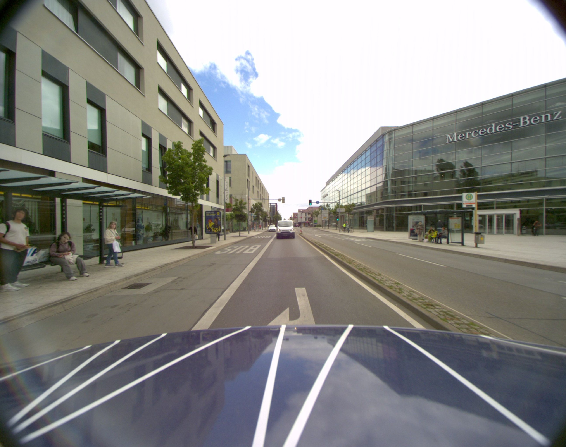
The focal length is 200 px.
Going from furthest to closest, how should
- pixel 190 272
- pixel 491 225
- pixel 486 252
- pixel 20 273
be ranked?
pixel 491 225, pixel 486 252, pixel 190 272, pixel 20 273

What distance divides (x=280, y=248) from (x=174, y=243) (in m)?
8.20

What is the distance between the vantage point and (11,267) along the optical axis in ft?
14.4

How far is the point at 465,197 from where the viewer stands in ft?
40.9

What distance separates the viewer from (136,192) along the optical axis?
11.4 metres

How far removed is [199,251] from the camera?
38.3 feet

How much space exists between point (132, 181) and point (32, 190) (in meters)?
6.88

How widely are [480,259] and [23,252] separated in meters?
14.5

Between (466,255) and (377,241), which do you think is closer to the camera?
(466,255)

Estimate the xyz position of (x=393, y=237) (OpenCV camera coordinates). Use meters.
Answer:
(9.44, 1.05, 17.20)

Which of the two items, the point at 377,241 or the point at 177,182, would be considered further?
the point at 377,241

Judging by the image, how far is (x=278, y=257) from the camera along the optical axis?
10.1 metres

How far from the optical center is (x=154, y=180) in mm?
12714

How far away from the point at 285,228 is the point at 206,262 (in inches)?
487

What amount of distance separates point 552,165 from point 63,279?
38330 mm

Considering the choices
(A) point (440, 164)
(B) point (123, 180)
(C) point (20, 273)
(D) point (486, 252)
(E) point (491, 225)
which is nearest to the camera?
(C) point (20, 273)

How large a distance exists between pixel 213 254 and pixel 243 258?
2729mm

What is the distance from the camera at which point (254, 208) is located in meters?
44.0

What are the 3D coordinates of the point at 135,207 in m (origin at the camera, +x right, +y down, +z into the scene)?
(-8.47, -1.07, 11.30)

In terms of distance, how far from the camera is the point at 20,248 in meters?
4.47

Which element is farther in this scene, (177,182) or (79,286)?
(177,182)

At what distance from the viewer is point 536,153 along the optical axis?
71.0 ft

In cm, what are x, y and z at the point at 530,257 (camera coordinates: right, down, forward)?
(986, 128, 795)
